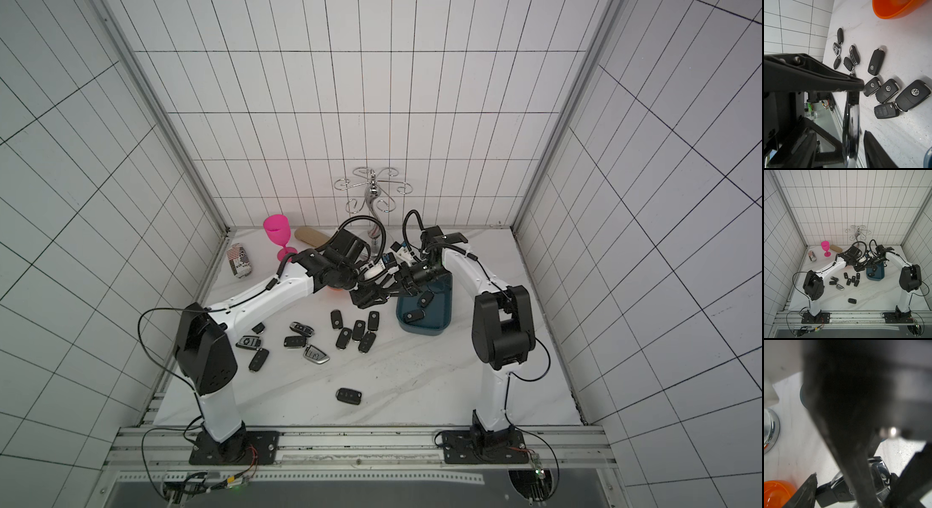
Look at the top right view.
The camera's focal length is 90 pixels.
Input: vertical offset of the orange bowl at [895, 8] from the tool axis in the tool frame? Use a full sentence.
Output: The up/down offset of the orange bowl at [895, 8] from the tool axis, in the tool frame, is 13.2 centimeters up.
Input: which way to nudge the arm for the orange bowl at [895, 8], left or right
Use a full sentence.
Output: The orange bowl at [895, 8] is positioned to the gripper's right.
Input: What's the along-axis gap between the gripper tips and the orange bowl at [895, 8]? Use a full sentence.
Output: The gripper's remaining advance to be level with the orange bowl at [895, 8] is 18.6 centimeters.
